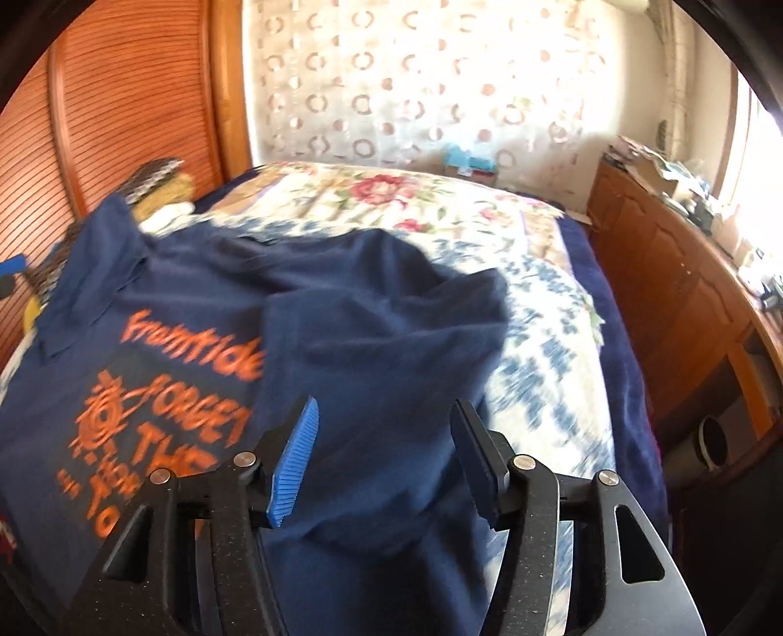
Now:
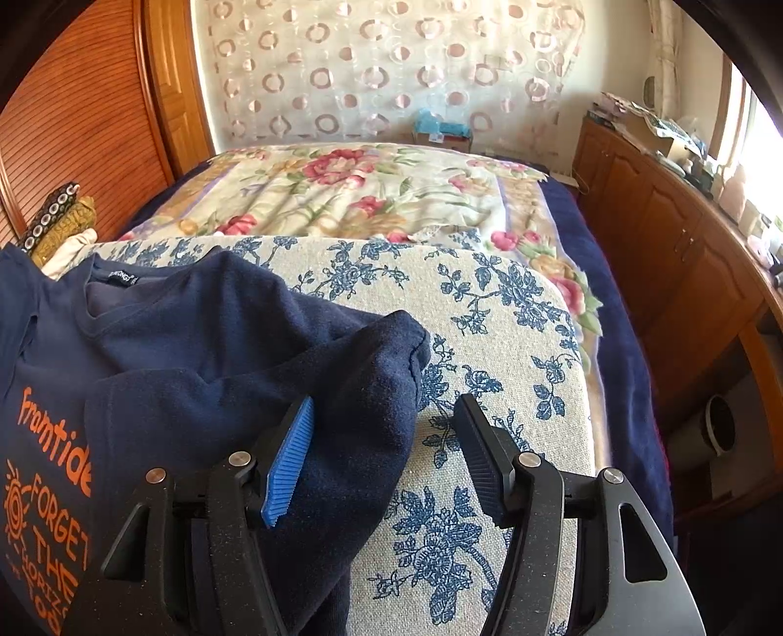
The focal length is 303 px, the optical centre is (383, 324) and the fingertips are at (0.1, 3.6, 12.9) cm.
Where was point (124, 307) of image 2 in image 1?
[282, 253]
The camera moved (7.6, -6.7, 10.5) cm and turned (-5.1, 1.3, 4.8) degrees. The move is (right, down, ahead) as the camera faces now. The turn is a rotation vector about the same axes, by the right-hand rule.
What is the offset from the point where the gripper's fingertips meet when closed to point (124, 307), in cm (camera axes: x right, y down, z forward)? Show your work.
In image 1: (282, 253)
Lens distortion: too large to triangulate
Estimated depth ≈ 14.3 cm
Right of the camera ≈ -16.9 cm
Down from the camera ≈ -1.1 cm
From the fingertips = (right, down, depth) - fingertips = (-16.9, -1.1, 14.3) - (0.1, 3.6, 12.9) = (-17.0, -4.7, 1.4) cm
Would closing now pinch that exact spot? no
